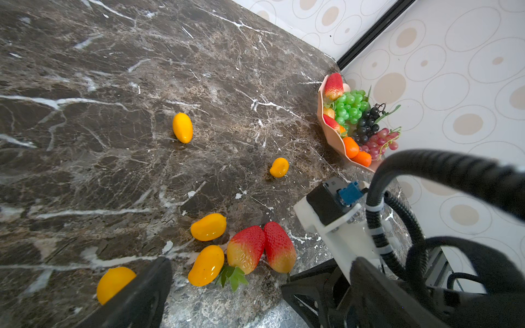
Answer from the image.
the fruit bowl at (332, 137) is the destination; in depth from the camera, the yellow oval fruit at (208, 263) goes farther
The leafy strawberry at (245, 248) is the target; the vertical direction the fruit bowl at (332, 137) needs to travel in the image is down.
toward the leafy strawberry at (245, 248), the camera-relative depth direction for the fruit bowl at (332, 137): closer
To place the yellow oval fruit at (208, 263) at the fruit bowl at (332, 137), the robot would have to move it horizontally to the right in the image.
The side of the image the fruit bowl at (332, 137) must move toward to reach the leafy strawberry at (245, 248) is the left.
Vertical direction in the photo, the fruit bowl at (332, 137) to the yellow oval fruit at (208, 263): down.
